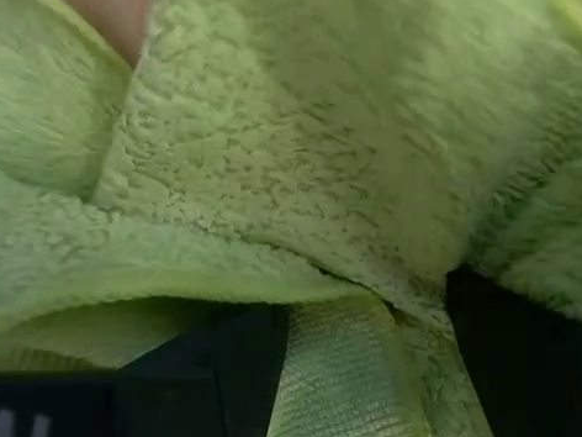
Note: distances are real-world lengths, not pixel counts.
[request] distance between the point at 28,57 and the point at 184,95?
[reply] 4 cm
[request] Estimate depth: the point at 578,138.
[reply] It's roughly 8 cm from the lens.
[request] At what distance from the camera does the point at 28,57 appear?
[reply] Depth: 9 cm.
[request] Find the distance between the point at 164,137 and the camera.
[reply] Its depth is about 9 cm.
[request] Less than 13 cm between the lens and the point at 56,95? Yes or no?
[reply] yes
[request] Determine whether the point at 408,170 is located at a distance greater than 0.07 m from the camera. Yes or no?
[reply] yes
